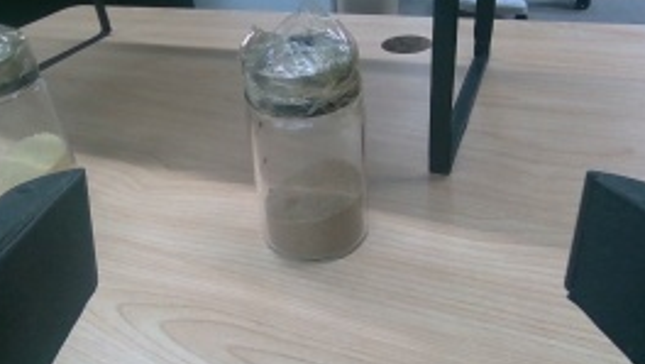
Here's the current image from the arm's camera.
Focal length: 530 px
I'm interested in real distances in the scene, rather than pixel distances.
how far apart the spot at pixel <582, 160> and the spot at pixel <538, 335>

16.8 centimetres

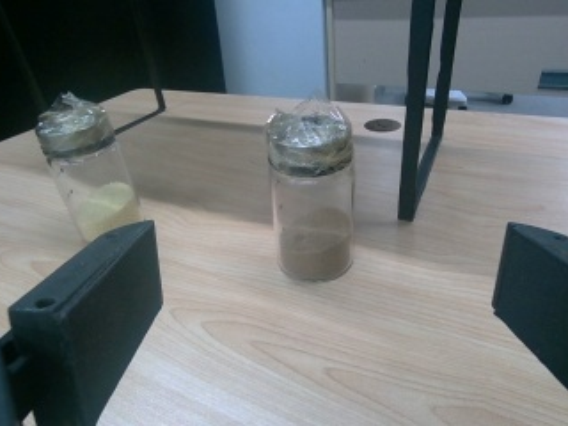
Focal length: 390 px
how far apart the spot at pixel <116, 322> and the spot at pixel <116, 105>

82.5 centimetres

